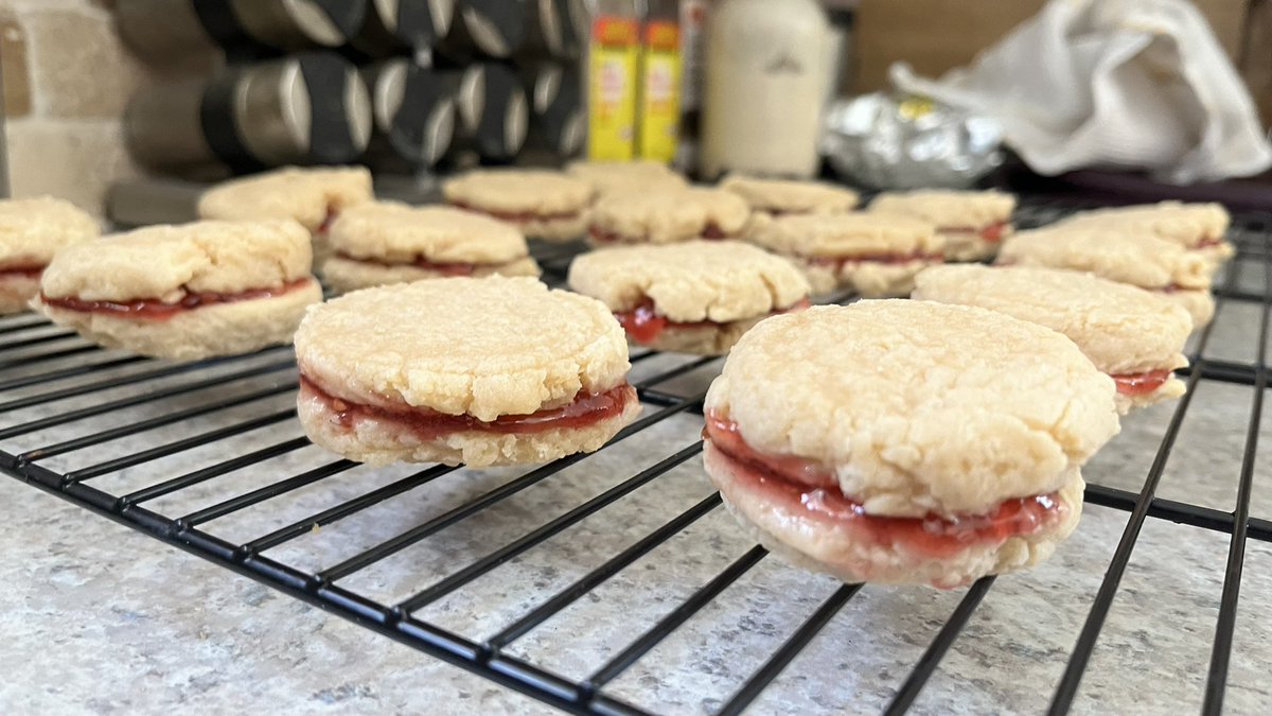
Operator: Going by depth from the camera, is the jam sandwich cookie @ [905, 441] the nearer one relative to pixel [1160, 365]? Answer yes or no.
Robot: Yes
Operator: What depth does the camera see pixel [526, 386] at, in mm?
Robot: About 258 millimetres.
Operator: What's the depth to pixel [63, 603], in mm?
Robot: Roughly 249 millimetres.
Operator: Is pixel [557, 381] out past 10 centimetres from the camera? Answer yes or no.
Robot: Yes
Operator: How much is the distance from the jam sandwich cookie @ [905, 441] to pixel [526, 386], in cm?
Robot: Just about 6.5 centimetres.
